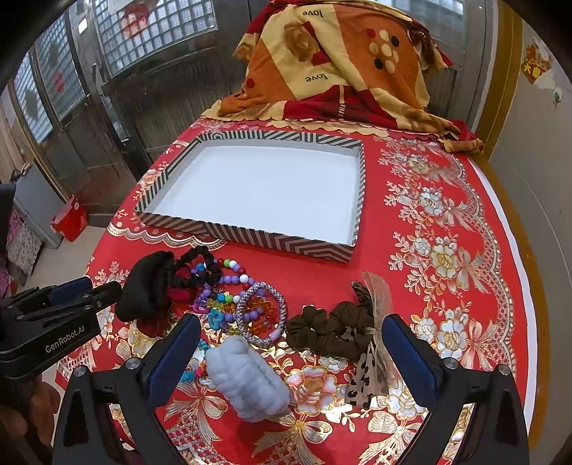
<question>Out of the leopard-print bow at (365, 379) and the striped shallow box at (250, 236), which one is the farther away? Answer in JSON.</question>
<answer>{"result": "striped shallow box"}</answer>
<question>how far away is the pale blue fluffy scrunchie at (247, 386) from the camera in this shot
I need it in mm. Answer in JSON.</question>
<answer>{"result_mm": 154}</answer>
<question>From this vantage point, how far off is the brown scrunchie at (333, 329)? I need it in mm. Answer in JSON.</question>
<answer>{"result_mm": 191}</answer>
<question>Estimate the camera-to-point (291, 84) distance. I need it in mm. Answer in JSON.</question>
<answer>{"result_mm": 458}</answer>
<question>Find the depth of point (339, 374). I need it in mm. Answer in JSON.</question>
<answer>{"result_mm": 187}</answer>
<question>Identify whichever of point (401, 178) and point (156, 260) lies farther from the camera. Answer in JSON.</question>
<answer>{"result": "point (401, 178)"}</answer>
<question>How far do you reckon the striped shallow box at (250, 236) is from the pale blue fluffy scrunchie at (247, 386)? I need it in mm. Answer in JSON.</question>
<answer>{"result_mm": 161}</answer>
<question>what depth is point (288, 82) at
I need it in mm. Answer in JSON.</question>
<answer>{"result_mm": 456}</answer>
